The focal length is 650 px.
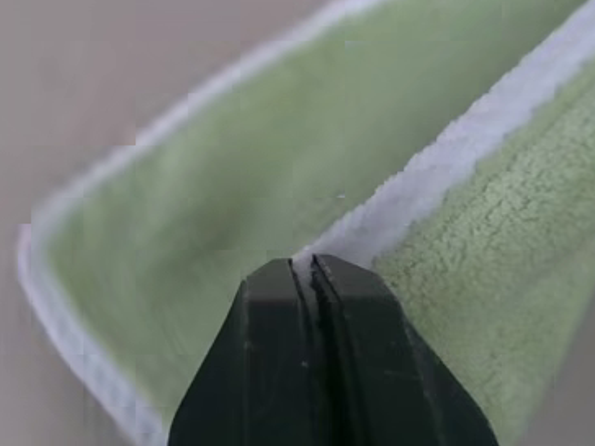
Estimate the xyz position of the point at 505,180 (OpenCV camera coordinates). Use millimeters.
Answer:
(34, -7, 108)

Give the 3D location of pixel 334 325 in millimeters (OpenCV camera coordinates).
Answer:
(4, 12, 73)

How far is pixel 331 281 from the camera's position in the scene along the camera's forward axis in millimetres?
81

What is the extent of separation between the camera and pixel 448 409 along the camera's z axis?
0.065 metres

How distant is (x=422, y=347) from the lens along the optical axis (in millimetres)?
73

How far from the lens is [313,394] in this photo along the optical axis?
0.065 meters

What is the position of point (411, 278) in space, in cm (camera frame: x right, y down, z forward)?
(1.7, 0.9, 10.2)

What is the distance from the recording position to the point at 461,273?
106 millimetres

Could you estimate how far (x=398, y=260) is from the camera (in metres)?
0.100

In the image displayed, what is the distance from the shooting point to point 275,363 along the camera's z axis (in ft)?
0.221

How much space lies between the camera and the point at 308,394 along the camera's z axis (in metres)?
0.065

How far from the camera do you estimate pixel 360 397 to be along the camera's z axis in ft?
0.211
